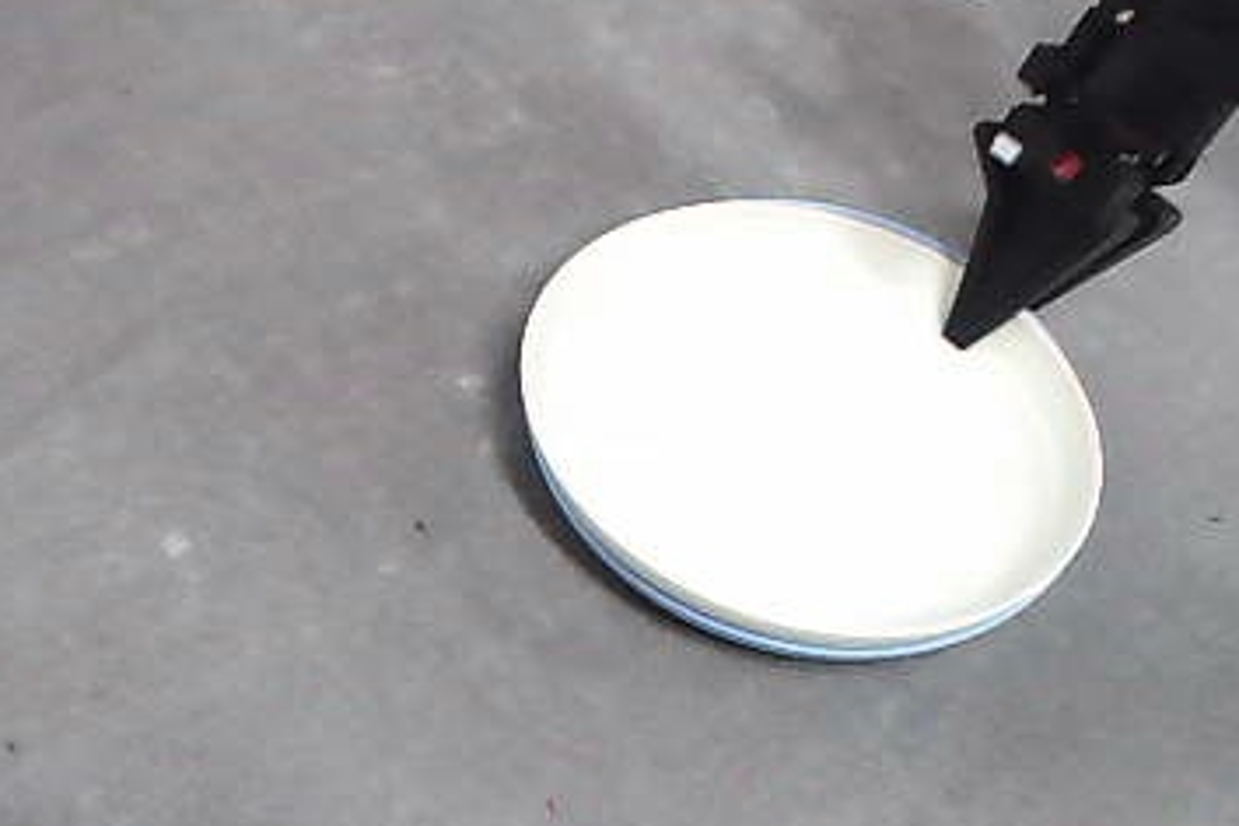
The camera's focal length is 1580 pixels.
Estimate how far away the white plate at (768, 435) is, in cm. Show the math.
Actual span ≈ 20.5 cm
Edges: (530, 428), (1093, 428)
Apparent span = 1093 - 530 = 563 px
Distance = focal length × actual span / apparent span = 1580 × 20.5 / 563 = 57.5 cm
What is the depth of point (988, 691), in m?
0.521
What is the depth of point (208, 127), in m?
0.632
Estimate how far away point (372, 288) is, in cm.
59.2
